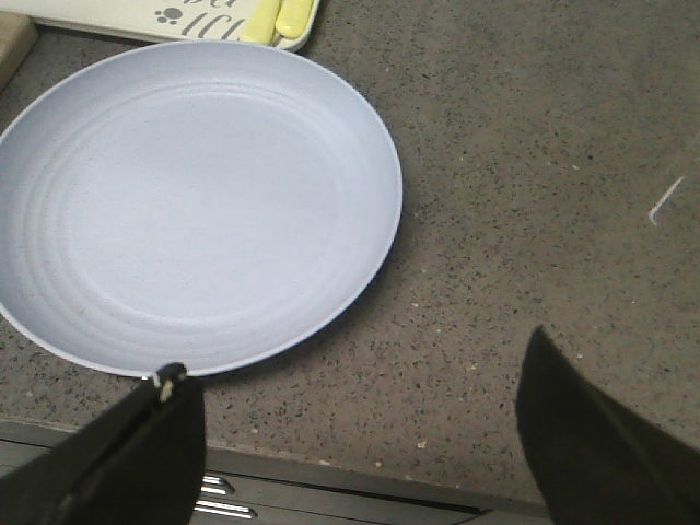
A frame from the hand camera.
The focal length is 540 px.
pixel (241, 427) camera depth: 25.7 cm
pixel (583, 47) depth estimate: 41.8 cm
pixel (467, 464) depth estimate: 25.3 cm
